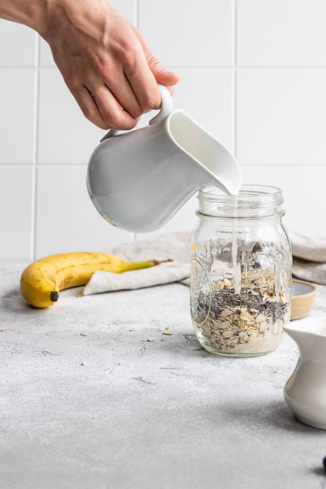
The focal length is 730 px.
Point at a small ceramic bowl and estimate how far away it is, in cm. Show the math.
Position in the image: (301, 299)
Opposite edges: (297, 319), (305, 281)
Apparent span = √((305 - 297)² + (319 - 281)²) = 39 px
True span ≈ 3.3 cm
Depth = focal length × true span / apparent span = 730 × 3.3 / 39 = 61.8 cm
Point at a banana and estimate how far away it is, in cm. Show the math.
Position in the image: (69, 274)
Opposite edges: (20, 285), (170, 260)
Apparent span = √((170 - 20)² + (285 - 260)²) = 152 px
True span ≈ 15.2 cm
Depth = focal length × true span / apparent span = 730 × 15.2 / 152 = 73.0 cm
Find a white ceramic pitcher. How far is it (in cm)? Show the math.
Position in the image: (157, 170)
Opposite edges: (89, 194), (221, 144)
Apparent span = √((221 - 89)² + (194 - 144)²) = 141 px
True span ≈ 10.4 cm
Depth = focal length × true span / apparent span = 730 × 10.4 / 141 = 53.8 cm
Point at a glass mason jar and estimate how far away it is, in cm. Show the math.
Position in the image: (240, 271)
Opposite edges: (240, 355), (244, 185)
Apparent span = √((244 - 240)² + (355 - 185)²) = 170 px
True span ≈ 13.4 cm
Depth = focal length × true span / apparent span = 730 × 13.4 / 170 = 57.5 cm
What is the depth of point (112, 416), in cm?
49.0
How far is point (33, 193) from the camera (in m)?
0.93
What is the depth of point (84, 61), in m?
0.52
